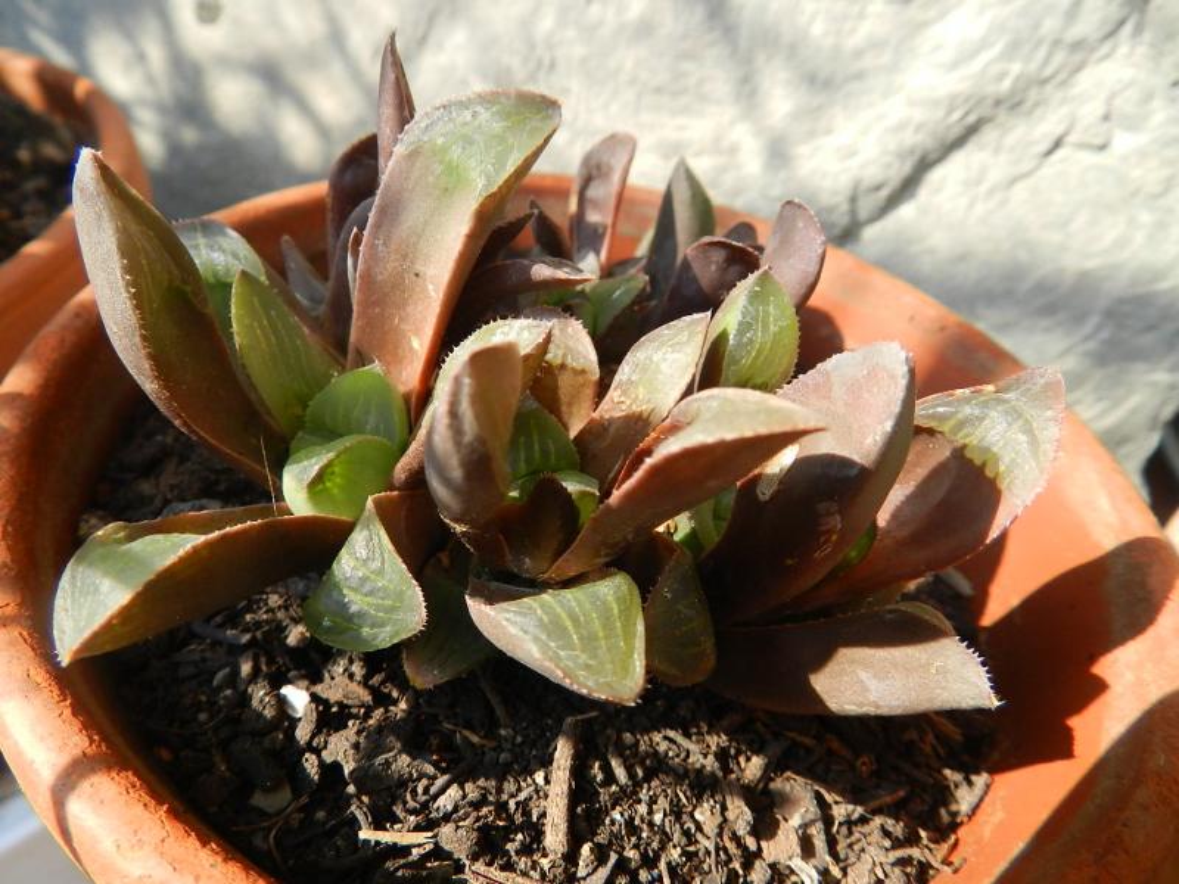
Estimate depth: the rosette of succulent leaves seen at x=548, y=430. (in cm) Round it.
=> 17
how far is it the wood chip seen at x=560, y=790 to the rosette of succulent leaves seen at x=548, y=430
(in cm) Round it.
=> 4
